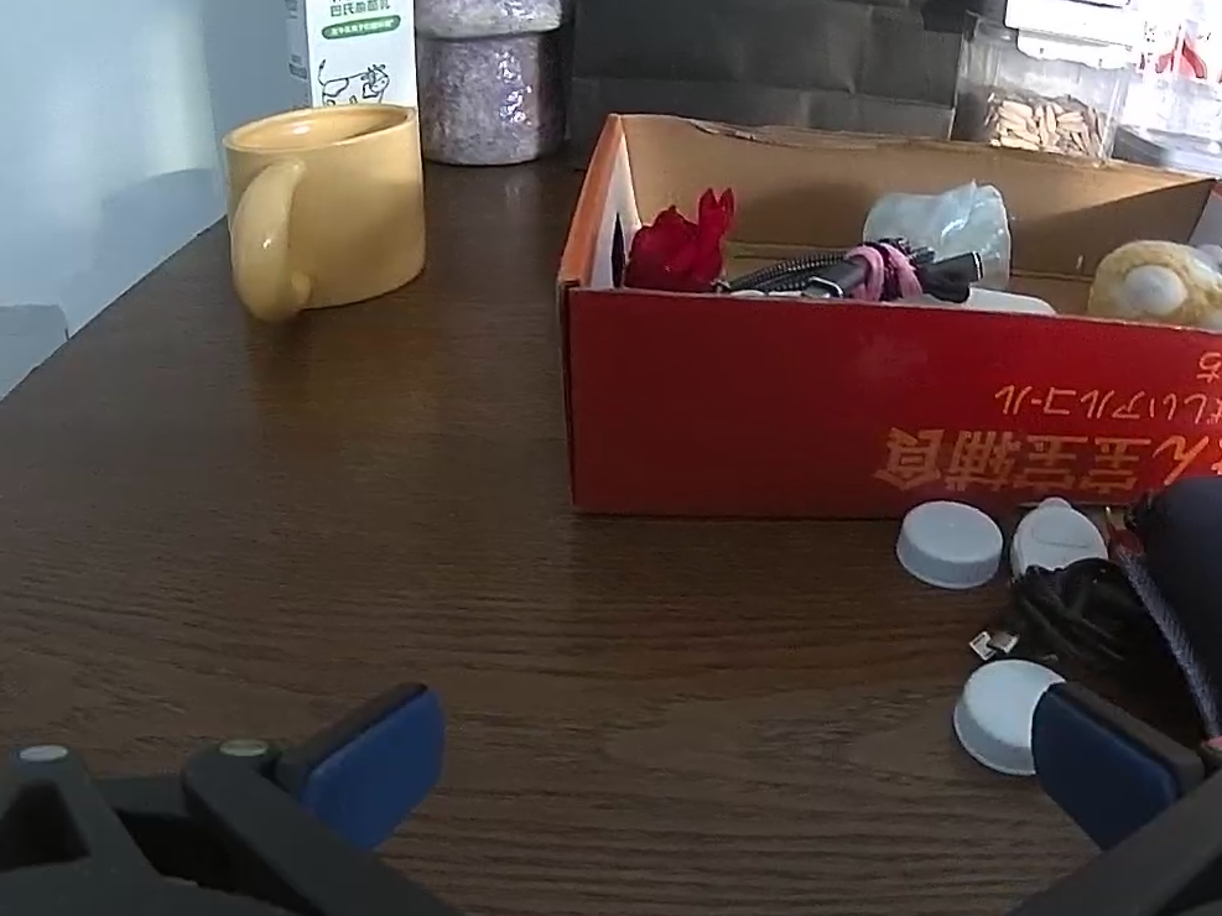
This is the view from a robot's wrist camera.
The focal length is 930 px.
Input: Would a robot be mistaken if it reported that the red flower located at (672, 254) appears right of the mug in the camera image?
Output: no
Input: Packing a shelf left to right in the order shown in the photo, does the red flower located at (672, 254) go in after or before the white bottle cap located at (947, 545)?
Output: before
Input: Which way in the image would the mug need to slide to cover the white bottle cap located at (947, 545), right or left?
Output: right
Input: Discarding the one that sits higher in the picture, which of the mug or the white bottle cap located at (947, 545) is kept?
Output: the white bottle cap
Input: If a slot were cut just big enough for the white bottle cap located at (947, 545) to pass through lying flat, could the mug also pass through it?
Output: no
